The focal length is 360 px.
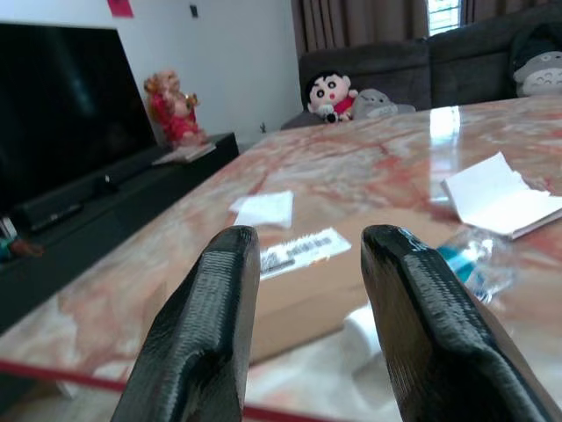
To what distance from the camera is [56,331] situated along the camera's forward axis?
0.370 meters

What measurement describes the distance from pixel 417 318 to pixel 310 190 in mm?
511

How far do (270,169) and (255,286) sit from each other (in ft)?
2.112

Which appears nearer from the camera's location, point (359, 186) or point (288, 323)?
point (288, 323)

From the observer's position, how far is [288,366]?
260 millimetres

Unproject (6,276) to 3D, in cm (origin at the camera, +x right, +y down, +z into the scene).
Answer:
(-71.2, 17.1, 91.4)

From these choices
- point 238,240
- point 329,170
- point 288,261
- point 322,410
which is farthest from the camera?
point 329,170

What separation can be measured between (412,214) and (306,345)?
8.88 inches

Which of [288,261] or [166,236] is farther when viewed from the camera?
[166,236]

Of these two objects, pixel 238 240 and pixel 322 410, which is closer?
pixel 238 240

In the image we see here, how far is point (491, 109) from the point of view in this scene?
80.8 centimetres

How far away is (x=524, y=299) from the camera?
272mm

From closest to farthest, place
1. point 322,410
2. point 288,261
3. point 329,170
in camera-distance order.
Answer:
point 322,410 → point 288,261 → point 329,170

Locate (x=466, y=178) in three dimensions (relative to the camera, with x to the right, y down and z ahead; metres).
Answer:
(0.207, -0.035, 0.400)

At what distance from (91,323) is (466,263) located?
357mm

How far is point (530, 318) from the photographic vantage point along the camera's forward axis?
25.5 centimetres

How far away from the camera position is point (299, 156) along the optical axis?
0.773 m

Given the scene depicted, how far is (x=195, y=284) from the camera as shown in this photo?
0.066m

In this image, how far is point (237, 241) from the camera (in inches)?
3.17

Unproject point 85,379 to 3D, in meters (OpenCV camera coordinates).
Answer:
(-0.169, 0.145, 0.304)

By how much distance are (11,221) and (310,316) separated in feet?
4.113

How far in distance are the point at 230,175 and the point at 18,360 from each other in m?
0.484

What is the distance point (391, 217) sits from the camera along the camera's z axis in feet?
1.366
